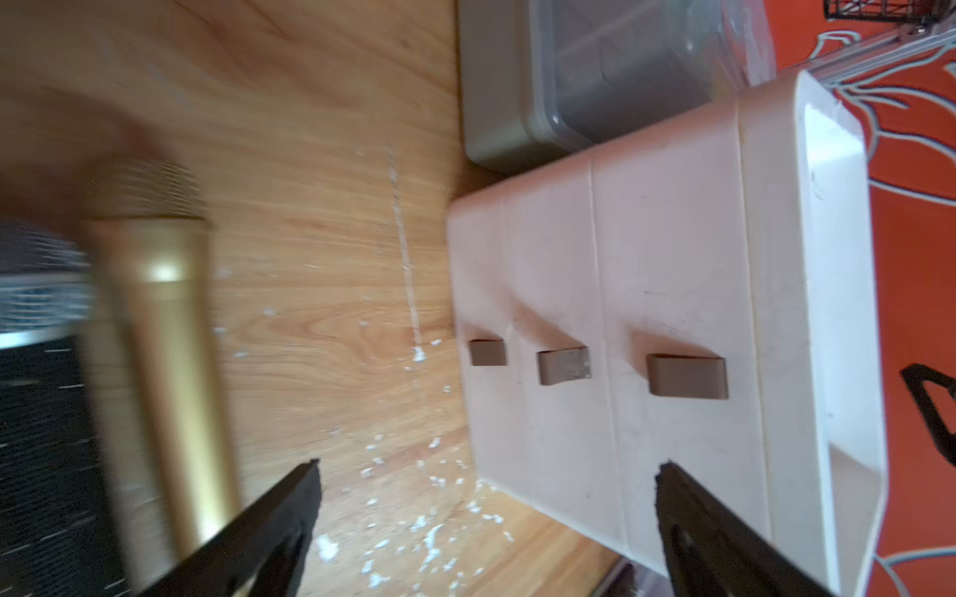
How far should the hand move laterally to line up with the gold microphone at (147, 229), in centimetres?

left 15.2 centimetres

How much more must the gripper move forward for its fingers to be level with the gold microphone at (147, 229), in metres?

0.084 metres

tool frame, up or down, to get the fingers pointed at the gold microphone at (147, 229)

up

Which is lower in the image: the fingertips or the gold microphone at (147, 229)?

the fingertips

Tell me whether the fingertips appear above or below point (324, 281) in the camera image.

below

